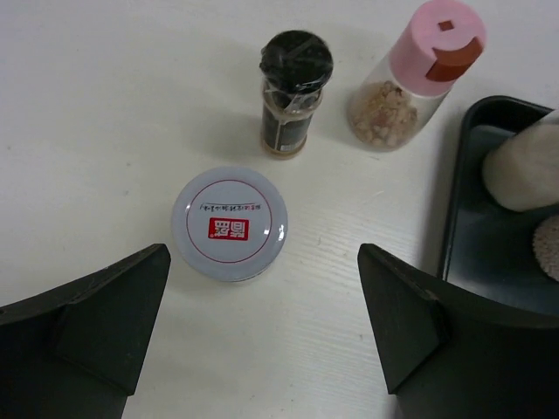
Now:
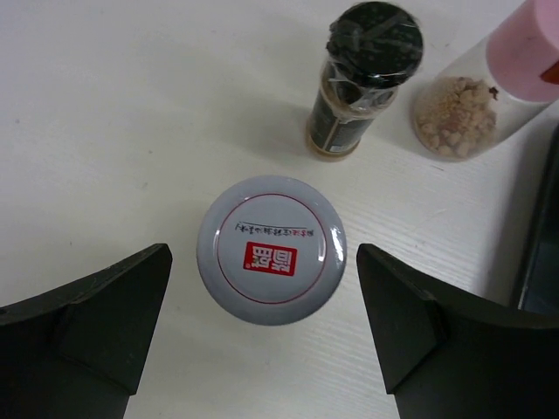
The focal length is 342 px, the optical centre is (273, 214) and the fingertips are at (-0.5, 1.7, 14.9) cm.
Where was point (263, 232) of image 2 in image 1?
[221, 209]
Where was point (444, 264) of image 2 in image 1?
[386, 236]
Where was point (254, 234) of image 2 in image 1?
[215, 211]
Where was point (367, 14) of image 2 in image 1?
[288, 40]
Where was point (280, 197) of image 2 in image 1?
[233, 182]
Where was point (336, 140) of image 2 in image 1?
[283, 140]
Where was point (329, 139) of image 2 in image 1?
[277, 140]
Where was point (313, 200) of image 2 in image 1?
[258, 182]
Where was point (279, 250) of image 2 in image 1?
[235, 222]
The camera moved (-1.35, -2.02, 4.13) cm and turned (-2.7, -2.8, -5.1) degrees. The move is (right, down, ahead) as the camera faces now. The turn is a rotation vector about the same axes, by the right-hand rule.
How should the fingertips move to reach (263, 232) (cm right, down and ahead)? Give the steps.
Same point in image 1: (221, 209)
Lens distortion: small
Without the rotation = (221, 209) rotated by (2.7, 2.8, 5.1) degrees = (239, 189)
Disparity in y = 189 - 232 = -43 px
Pixels from centre = 189 - 214 = -25 px
Depth = (focal length × move down - pixels from centre × move ahead) / disparity = (342 × (-2.02) - (-25) × 4.13) / (-43) = (-690.84 - (-103.25)) / (-43) = -587.59 / (-43) = 13.7 cm
Right of the camera = (x - centre x) × depth / focal length = (263 - 273) × 13.7 / 342 = -0.4 cm
Down from the camera = (y - centre y) × depth / focal length = (232 - 214) × 13.7 / 342 = 0.7 cm
From the fingertips = (right, down, depth) - fingertips = (-0.4, 0.7, 13.7) - (-0.5, 1.7, 14.9) = (0.1, -1.0, -1.2) cm
Between the fingers? maybe
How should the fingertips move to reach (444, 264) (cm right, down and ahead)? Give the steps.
Same point in image 1: (386, 236)
Lens distortion: small
Without the rotation = (386, 236) rotated by (2.7, 2.8, 5.1) degrees = (403, 231)
Disparity in x = 403 - 444 = -41 px
Pixels from centre = 403 - 273 = 130 px
Depth = (focal length × move right - pixels from centre × move ahead) / disparity = (342 × (-1.35) - 130 × 4.13) / (-41) = (-461.7 - 536.9) / (-41) = -998.6 / (-41) = 24.4 cm
Right of the camera = (x - centre x) × depth / focal length = (444 - 273) × 24.4 / 342 = 12.2 cm
Down from the camera = (y - centre y) × depth / focal length = (264 - 214) × 24.4 / 342 = 3.6 cm
From the fingertips = (right, down, depth) - fingertips = (12.2, 3.6, 24.4) - (-0.5, 1.7, 14.9) = (12.7, 1.9, 9.5) cm
Between the fingers? no
